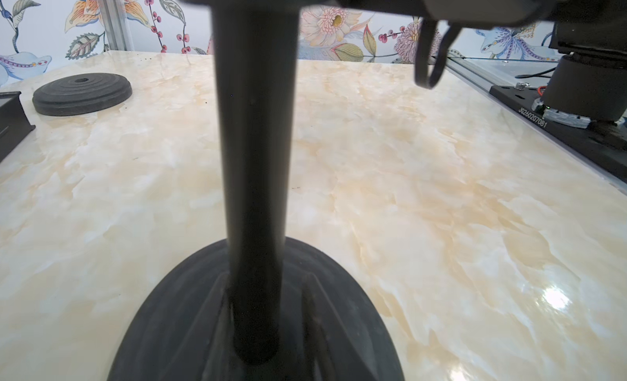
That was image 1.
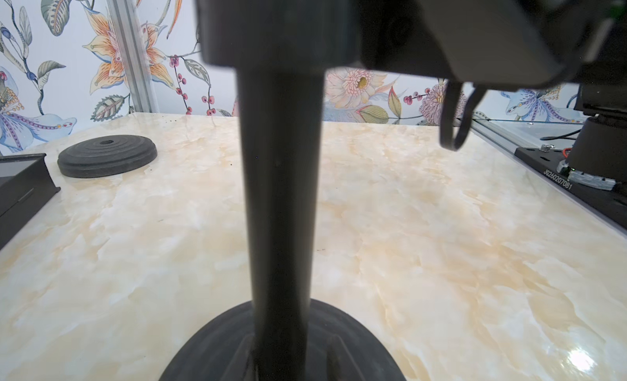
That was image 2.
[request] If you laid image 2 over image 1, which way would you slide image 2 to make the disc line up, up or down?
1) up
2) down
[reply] 1)
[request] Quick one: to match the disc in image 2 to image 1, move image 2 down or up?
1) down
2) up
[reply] 2)
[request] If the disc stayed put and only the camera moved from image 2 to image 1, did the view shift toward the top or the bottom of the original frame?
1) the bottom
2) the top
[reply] 1)
